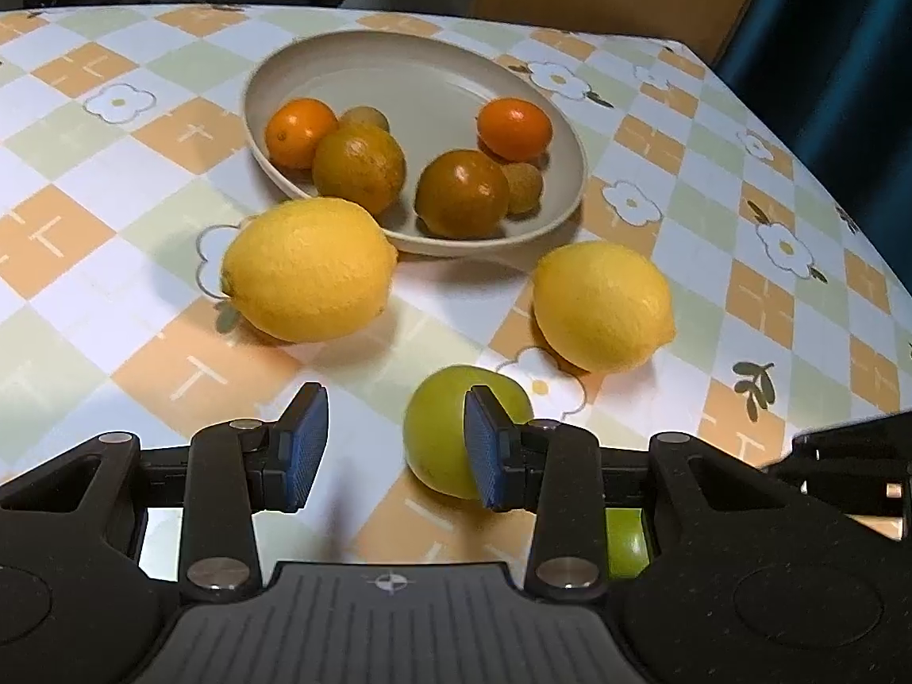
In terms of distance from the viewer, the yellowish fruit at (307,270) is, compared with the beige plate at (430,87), closer.
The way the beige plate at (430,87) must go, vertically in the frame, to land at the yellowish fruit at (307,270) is down.
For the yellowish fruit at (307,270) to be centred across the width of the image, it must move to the right.
